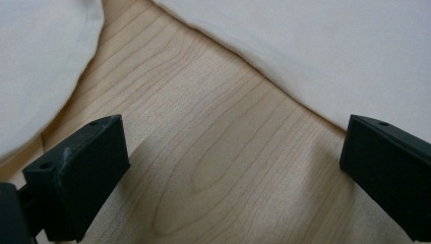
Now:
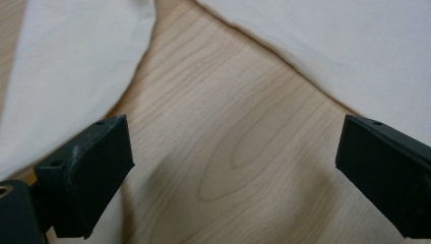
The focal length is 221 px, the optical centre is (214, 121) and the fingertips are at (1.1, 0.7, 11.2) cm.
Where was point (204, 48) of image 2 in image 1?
[162, 52]
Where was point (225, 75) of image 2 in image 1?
[185, 83]
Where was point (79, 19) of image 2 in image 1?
[11, 22]
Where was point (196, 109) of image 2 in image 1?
[151, 124]
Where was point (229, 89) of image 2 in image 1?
[189, 99]
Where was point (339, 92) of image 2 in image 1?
[309, 98]
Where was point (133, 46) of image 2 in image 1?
[78, 52]
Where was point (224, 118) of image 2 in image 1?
[183, 133]
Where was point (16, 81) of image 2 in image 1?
out of view
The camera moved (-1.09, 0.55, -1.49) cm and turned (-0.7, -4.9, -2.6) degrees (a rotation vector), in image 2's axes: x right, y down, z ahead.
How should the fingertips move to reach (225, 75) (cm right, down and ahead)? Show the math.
In image 1: (185, 83)
Lens distortion: small
With the camera's turn undone = (185, 83) rotated by (0.7, 4.9, 2.6) degrees = (206, 80)
Parallax in x = 206 - 225 = -19 px
Pixels from centre = 206 - 214 = -8 px
Depth = (focal length · move right - pixels from centre · move ahead) / parallax = (221 · (-1.09) - (-8) · (-1.49)) / (-19) = (-240.89 - 11.92) / (-19) = -252.81 / (-19) = 13.3 cm
Right of the camera = (x - centre x) · depth / focal length = (225 - 214) · 13.3 / 221 = 0.7 cm
Down from the camera = (y - centre y) · depth / focal length = (75 - 121) · 13.3 / 221 = -2.8 cm
From the fingertips = (right, down, depth) - fingertips = (0.7, -2.8, 13.3) - (1.1, 0.7, 11.2) = (-0.4, -3.5, 2.1) cm
Between the fingers? no
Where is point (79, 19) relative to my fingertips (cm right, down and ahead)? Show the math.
In image 1: (11, 22)
Lens distortion: small
With the camera's turn undone = (11, 22) rotated by (0.7, 4.9, 2.6) degrees = (47, 18)
Parallax in x = 47 - 79 = -32 px
Pixels from centre = 47 - 214 = -167 px
Depth = (focal length · move right - pixels from centre · move ahead) / parallax = (221 · (-1.09) - (-167) · (-1.49)) / (-32) = (-240.89 - 248.83) / (-32) = -489.72 / (-32) = 15.3 cm
Right of the camera = (x - centre x) · depth / focal length = (79 - 214) · 15.3 / 221 = -9.3 cm
Down from the camera = (y - centre y) · depth / focal length = (19 - 121) · 15.3 / 221 = -7.1 cm
From the fingertips = (right, down, depth) - fingertips = (-9.3, -7.1, 15.3) - (1.1, 0.7, 11.2) = (-10.4, -7.8, 4.1) cm
Between the fingers? no
